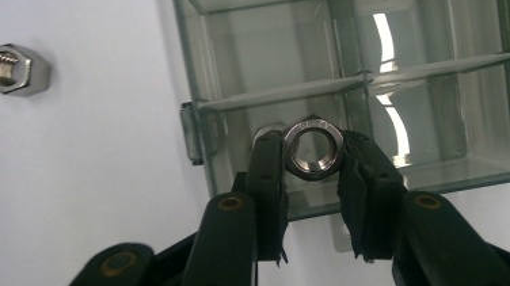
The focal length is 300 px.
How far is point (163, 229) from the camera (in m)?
0.153
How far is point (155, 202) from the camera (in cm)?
15.1
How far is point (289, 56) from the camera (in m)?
0.148
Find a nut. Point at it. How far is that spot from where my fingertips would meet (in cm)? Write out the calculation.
Where the fingertips would meet: at (310, 153), depth: about 11.2 cm
Nut: at (25, 69), depth: about 13.2 cm
Ahead = object depth - fingertip depth = 13.2 - 11.2 = 2.0 cm
Right of the fingertips: about -12.7 cm
Down from the fingertips: about -3.7 cm
Straight-line distance = sqrt(ahead^2 + right^2 + down^2) = sqrt(2.0^2 + (-12.7)^2 + (-3.7)^2) = 13.4 cm
